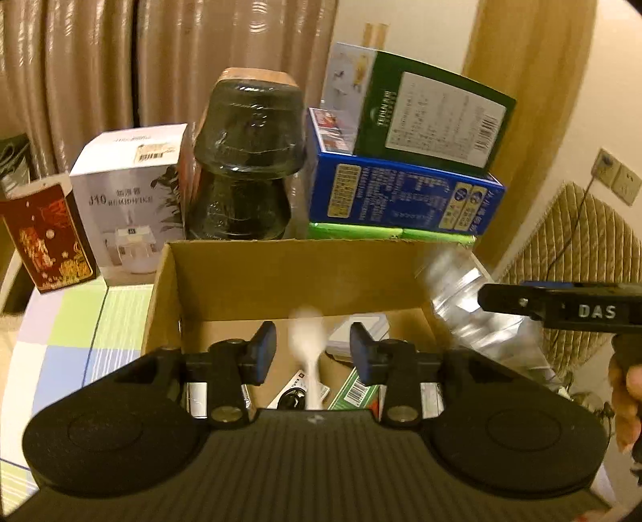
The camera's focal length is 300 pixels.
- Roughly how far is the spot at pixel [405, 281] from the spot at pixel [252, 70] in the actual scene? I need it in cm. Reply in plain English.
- Straight-line distance, the spot at pixel [405, 281] to the spot at pixel [252, 70]: 33.1 centimeters.
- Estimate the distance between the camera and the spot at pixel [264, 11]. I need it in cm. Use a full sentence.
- Looking through the camera, the spot at pixel [264, 11] is about 86.8 centimeters away.
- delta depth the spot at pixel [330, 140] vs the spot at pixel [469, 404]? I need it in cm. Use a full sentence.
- The distance from the camera to the spot at pixel [330, 140] exceeds that to the spot at pixel [469, 404] by 30.1 centimeters.
